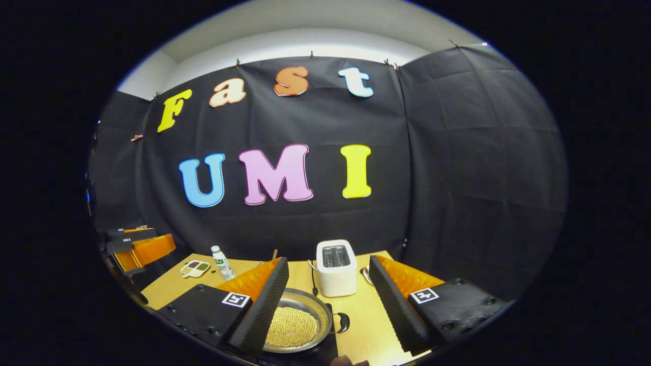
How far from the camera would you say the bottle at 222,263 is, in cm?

about 50.4 centimetres

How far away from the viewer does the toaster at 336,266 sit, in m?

about 0.435 metres

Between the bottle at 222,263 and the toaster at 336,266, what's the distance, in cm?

about 46.9 centimetres

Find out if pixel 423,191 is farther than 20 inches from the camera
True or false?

true

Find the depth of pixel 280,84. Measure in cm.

about 80.0 centimetres

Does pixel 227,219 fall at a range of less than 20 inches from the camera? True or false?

false

